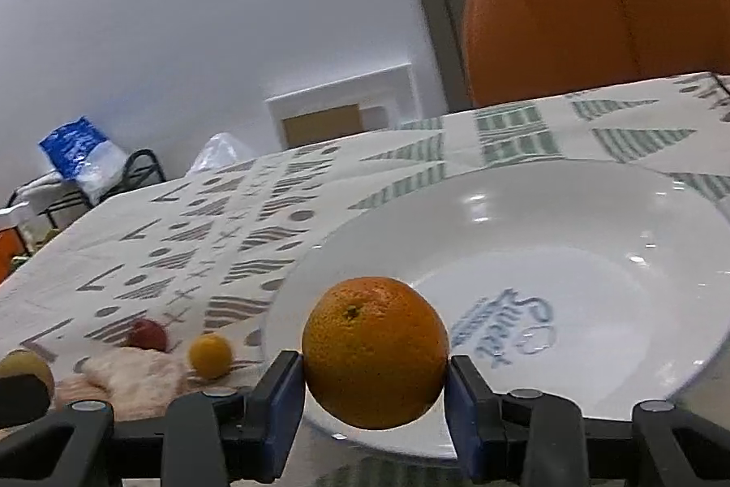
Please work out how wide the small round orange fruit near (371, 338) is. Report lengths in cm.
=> 3.3 cm
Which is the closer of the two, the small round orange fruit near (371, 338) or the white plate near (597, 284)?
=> the small round orange fruit
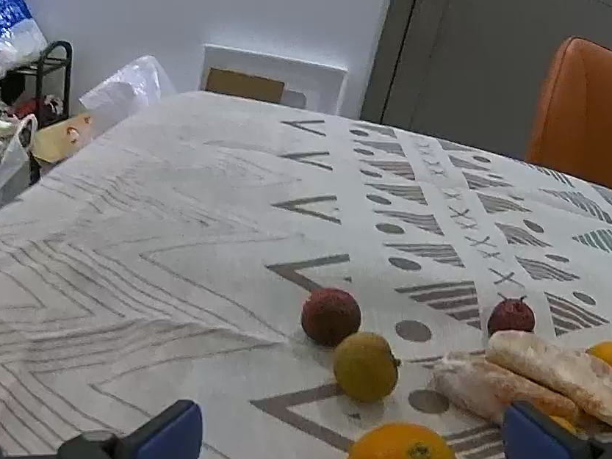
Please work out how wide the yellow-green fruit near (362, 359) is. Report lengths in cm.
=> 2.5 cm
